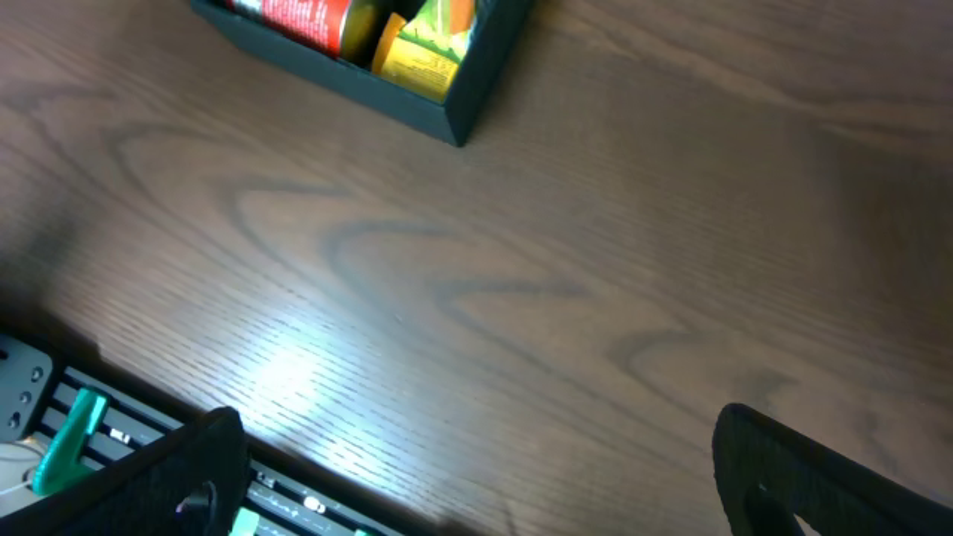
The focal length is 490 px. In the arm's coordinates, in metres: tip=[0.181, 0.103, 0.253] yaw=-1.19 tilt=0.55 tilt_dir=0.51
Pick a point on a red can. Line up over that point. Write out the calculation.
Red can: pixel (332, 24)
Spot straight below the gripper: (501, 355)
Gap right in the image ≈ -0.109 m
Gap up in the image ≈ 0.217 m
Image right, in the arm's axes = (cos(yaw), sin(yaw)) = (cos(-1.19), sin(-1.19)) = (0.372, -0.928)
Image up, in the arm's axes = (-sin(yaw), cos(yaw)) = (0.928, 0.372)
Move = gap right × image right + gap up × image up = -0.109 × (0.372, -0.928) + 0.217 × (0.928, 0.372) = (0.161, 0.182) m
New position = tip + move = (0.181, 0.103) + (0.161, 0.182) = (0.342, 0.285) m
Distance to move = √(0.161² + 0.182²) = 0.243 m
Lined up already (within 0.02 m)? 0.243 ≥ 0.02, so no
